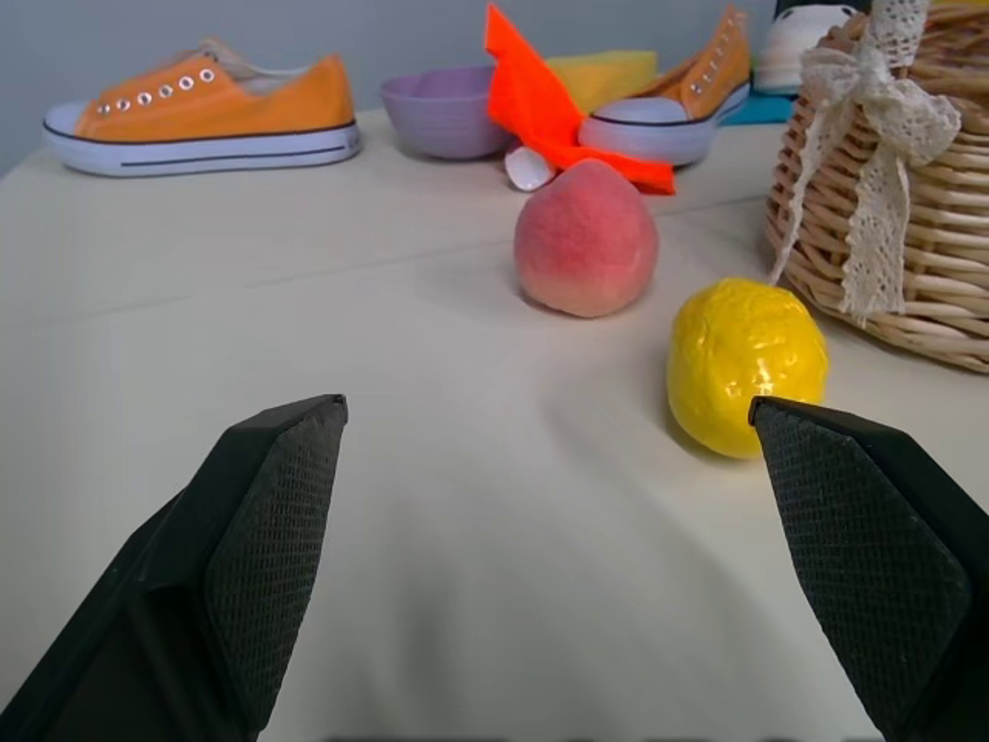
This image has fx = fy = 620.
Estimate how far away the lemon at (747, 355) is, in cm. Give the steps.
Real size ≈ 5.7 cm
Opposite edges: (674, 419), (806, 306)
Size in pixels = √((806 − 674)² + (419 − 306)²) = 174 px
Distance = focal length × real size ÷ size in pixels = 620 × 5.7 ÷ 174 = 20.3 cm
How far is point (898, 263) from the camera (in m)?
0.229
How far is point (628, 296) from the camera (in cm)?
27.9
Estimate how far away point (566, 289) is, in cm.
27.5
